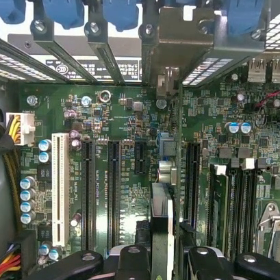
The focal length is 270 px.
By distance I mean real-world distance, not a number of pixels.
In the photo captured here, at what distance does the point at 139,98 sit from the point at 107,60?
0.253 ft

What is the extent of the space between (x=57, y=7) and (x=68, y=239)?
175 mm

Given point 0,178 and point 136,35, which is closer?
point 136,35

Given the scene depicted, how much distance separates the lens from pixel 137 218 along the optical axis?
0.708ft

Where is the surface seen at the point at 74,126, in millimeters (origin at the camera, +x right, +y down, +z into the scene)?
(-51, -11, 212)

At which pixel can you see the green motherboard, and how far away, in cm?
[137, 184], 21.5 cm

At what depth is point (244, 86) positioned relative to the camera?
0.682 ft

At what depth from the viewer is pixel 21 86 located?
0.691 ft

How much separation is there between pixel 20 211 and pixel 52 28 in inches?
6.29

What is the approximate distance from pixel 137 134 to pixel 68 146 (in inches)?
2.10

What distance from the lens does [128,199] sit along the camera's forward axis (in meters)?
0.21

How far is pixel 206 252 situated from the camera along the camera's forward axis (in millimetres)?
103

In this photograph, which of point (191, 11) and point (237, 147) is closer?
point (191, 11)

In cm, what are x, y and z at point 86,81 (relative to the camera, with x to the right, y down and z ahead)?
(-4.0, -4.4, 20.6)

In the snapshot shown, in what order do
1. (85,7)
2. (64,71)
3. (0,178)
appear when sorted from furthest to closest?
(0,178), (64,71), (85,7)

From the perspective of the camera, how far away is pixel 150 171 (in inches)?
8.43

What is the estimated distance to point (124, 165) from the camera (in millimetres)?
214

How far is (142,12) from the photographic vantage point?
98 millimetres

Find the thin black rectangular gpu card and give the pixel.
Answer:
[162,252]
